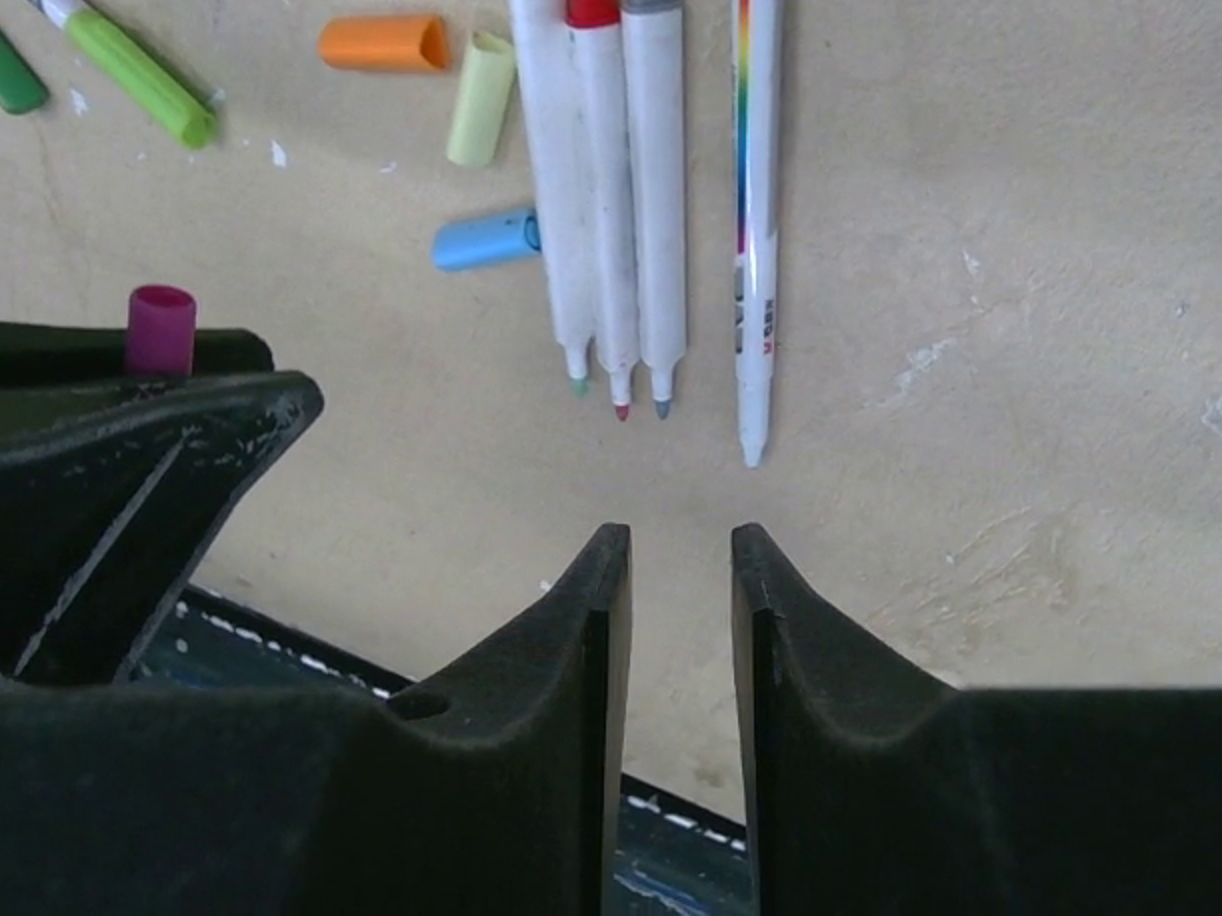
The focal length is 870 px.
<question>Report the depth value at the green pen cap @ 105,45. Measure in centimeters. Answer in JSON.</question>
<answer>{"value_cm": 23.0}</answer>
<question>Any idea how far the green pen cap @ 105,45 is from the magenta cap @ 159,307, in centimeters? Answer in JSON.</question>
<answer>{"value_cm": 12.6}</answer>
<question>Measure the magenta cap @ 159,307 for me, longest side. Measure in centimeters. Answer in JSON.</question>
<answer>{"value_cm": 1.7}</answer>
